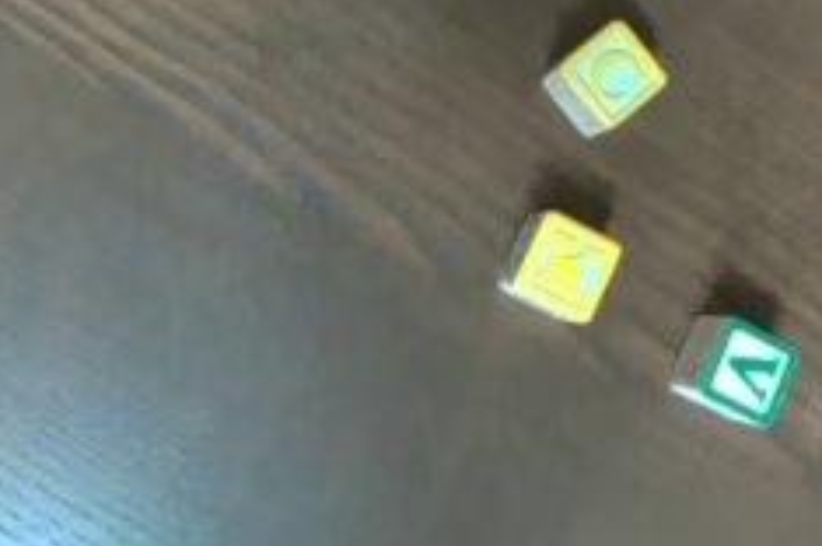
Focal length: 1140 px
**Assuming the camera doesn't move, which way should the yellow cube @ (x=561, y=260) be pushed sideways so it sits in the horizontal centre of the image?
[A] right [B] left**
[B] left

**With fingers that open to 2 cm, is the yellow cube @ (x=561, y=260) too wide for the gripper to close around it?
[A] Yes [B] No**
[A] Yes

